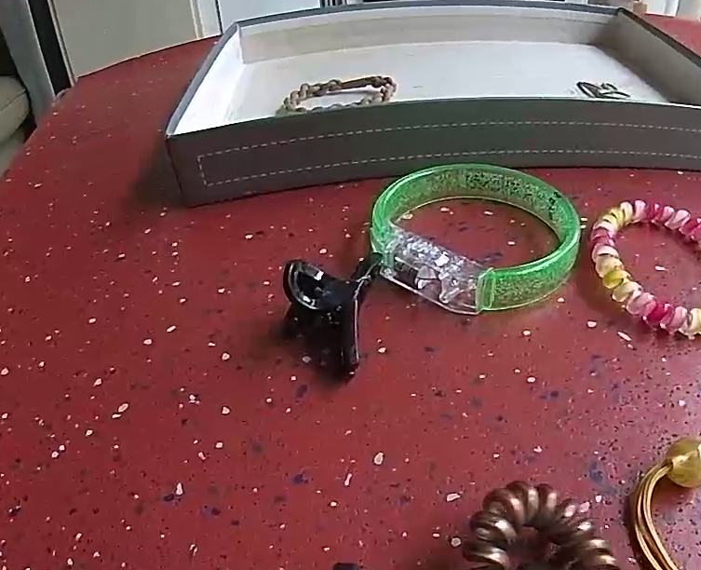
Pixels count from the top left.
Checking: how far is the spot at <459, 267> from my camera right now, in cm? Leave out the unit. Answer: 17.6
Checking: how far is the spot at <224, 332> from my camera right now, in cm? Leave out the unit. Answer: 18.9
Checking: how far is the spot at <325, 477> from my camera right now, in cm? Leave out the unit. Answer: 14.2
